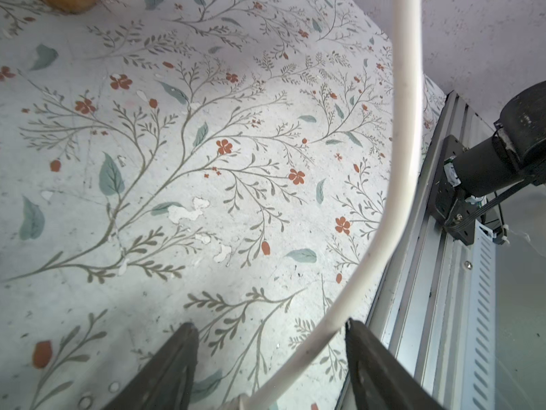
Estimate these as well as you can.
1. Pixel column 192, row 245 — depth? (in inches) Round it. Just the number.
6
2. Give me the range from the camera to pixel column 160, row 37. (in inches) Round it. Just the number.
9
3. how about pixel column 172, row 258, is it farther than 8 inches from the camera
nope
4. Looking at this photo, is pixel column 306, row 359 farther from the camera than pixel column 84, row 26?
nope
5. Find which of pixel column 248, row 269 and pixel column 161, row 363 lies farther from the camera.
pixel column 248, row 269
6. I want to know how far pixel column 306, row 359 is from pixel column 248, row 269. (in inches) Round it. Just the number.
3
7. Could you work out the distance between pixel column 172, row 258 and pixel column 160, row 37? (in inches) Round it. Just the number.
8
